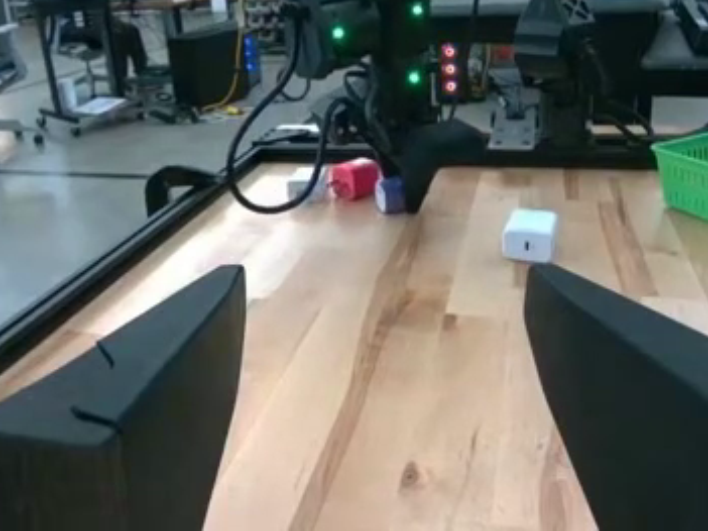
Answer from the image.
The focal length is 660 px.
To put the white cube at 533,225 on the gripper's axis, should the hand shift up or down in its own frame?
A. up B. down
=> B
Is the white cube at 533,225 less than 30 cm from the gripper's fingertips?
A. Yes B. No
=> B
